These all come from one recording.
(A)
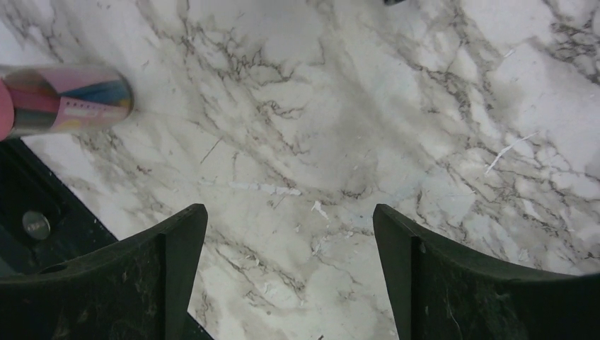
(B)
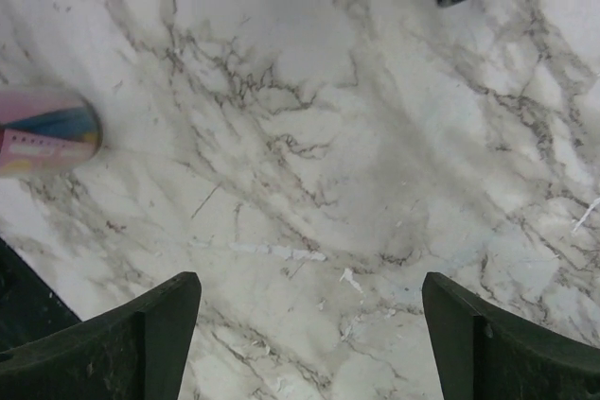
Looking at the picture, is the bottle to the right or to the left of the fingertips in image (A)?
left
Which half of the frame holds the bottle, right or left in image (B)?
left
